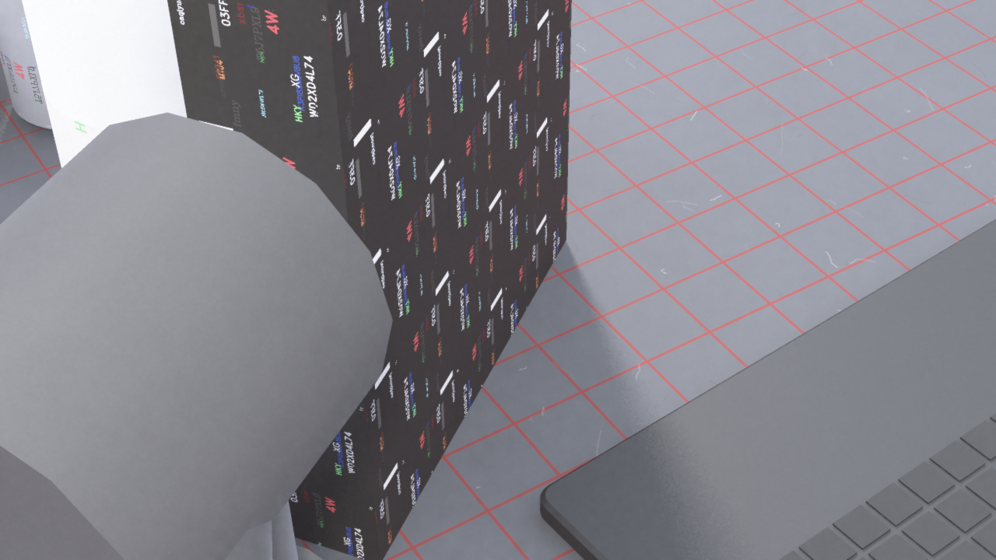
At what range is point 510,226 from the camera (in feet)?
2.30

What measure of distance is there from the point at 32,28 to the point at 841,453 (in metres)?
0.36

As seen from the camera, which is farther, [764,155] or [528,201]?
[764,155]

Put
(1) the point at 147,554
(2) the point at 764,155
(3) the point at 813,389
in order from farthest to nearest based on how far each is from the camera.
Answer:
(2) the point at 764,155 > (3) the point at 813,389 > (1) the point at 147,554

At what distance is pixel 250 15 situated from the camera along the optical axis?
488mm

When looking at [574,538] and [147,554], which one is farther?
[574,538]

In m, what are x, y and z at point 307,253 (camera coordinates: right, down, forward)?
(-0.041, -0.006, 0.351)

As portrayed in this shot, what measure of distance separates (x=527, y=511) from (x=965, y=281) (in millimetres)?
241

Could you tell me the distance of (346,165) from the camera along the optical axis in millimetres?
516

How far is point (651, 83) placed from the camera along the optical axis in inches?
35.28

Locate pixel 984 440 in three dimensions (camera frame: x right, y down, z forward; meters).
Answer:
(0.203, 0.067, 0.675)

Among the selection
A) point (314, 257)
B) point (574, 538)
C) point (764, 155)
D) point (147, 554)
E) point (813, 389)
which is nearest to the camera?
point (147, 554)

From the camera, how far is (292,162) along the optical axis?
0.52 metres

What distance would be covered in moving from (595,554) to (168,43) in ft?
0.83

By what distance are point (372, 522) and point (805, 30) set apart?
44.9 cm

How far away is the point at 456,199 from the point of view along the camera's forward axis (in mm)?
624

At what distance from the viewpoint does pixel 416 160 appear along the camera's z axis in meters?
0.57

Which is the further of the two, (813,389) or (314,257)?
(813,389)

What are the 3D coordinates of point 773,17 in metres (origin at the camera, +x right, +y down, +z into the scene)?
(0.161, -0.153, 0.945)

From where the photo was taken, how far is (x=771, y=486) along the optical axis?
0.66m

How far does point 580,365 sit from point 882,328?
13.7cm

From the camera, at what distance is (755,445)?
676 millimetres

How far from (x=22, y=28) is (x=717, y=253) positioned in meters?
0.37
